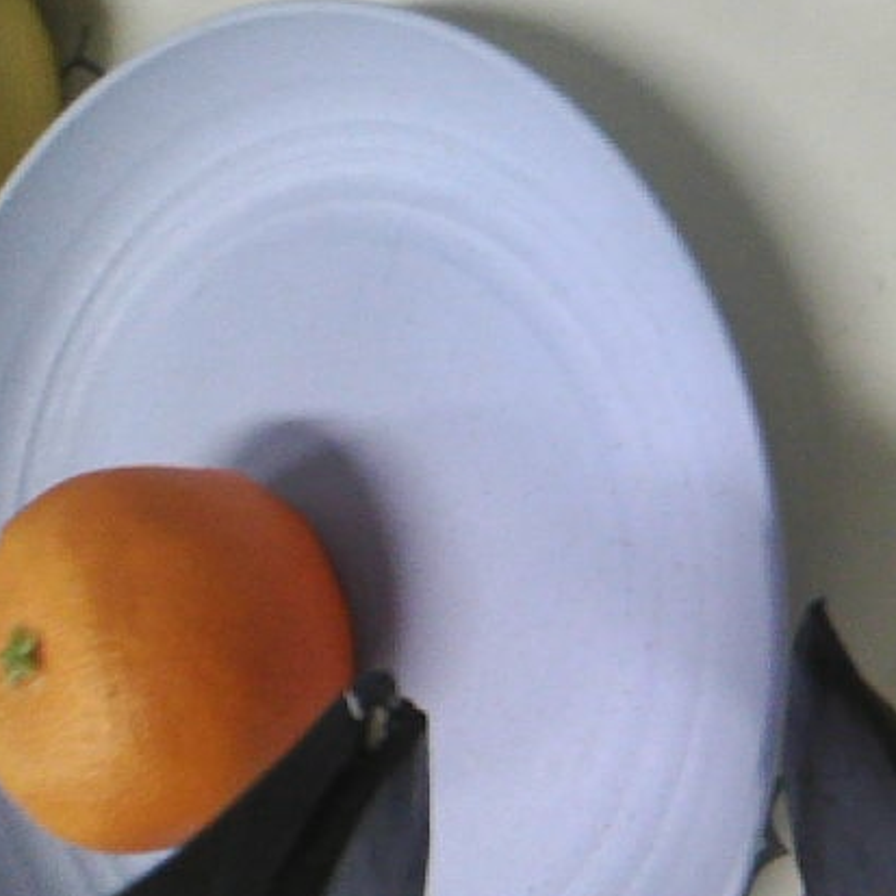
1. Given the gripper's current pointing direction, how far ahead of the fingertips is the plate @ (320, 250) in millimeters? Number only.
132
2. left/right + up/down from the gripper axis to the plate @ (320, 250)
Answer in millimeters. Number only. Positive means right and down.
[-59, -31]
